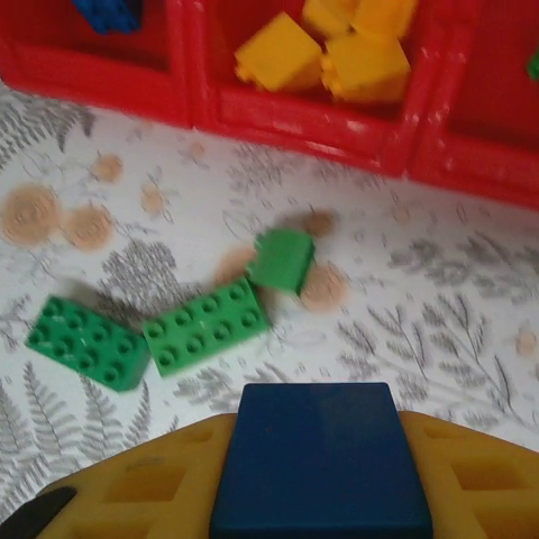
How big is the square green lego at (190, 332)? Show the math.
Real size ≈ 6.4 cm
Edge pixels: (151, 351), (258, 302)
Size in pixels = √((258 - 151)² + (351 - 302)²) = 118 px
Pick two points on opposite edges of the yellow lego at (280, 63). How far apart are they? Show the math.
Real size ≈ 4.1 cm
Edge pixels: (254, 37), (306, 89)
Size in pixels = √((306 - 254)² + (89 - 37)²) = 74 px
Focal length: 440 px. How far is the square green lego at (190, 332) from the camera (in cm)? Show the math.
Depth = focal length × real size / size in pixels = 440 × 6.4 / 118 = 23.9 cm
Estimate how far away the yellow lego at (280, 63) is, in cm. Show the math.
Depth = focal length × real size / size in pixels = 440 × 4.1 / 74 = 24.4 cm
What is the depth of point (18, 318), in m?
0.263
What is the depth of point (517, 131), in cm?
26.0
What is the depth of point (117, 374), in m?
0.231
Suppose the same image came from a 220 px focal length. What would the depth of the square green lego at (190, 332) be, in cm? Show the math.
Depth = focal length × real size / size in pixels = 220 × 6.4 / 118 = 11.9 cm
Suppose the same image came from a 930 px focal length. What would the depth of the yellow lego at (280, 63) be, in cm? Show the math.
Depth = focal length × real size / size in pixels = 930 × 4.1 / 74 = 51.5 cm
